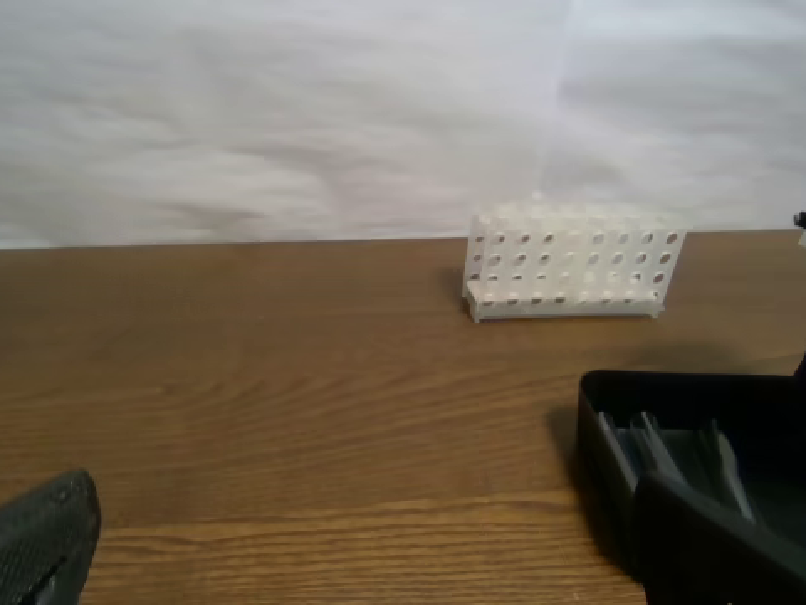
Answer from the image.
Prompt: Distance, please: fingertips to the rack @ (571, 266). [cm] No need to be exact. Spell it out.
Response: Forty-three centimetres.

